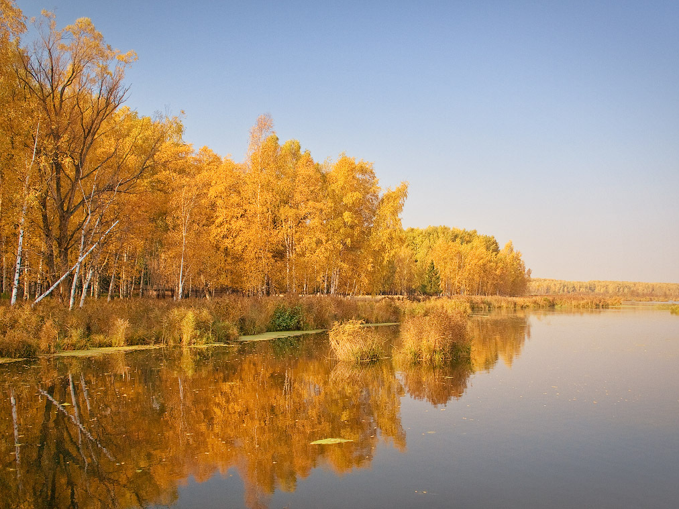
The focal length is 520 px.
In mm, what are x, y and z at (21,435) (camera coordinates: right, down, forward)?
(-4952, 2824, 8071)

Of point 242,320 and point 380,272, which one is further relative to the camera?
point 380,272

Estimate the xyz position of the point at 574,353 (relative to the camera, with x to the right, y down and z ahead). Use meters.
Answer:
(8.66, 3.64, 19.38)

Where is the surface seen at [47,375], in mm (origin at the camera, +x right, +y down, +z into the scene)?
(-7366, 3044, 13060)

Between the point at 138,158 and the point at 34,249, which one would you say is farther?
the point at 138,158

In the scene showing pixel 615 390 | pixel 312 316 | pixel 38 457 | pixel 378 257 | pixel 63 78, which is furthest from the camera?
pixel 378 257

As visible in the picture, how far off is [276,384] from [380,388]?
8.30 feet

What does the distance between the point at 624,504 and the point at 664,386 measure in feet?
28.3

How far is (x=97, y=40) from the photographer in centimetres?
2274

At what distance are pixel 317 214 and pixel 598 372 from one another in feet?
73.0

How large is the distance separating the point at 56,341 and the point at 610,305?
209 feet

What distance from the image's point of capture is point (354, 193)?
119ft

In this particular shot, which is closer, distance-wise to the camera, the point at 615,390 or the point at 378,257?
the point at 615,390

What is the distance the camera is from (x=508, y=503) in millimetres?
6060

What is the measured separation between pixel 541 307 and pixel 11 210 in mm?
53162

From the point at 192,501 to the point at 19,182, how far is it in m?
18.9

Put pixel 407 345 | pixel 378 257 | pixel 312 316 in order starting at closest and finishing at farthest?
pixel 407 345 → pixel 312 316 → pixel 378 257

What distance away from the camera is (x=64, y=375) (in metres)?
13.2

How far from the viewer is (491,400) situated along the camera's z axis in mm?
11470

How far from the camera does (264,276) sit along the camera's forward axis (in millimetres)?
34464

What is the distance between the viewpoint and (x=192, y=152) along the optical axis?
39034 mm

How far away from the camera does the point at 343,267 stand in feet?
121

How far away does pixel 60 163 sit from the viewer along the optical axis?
2176cm
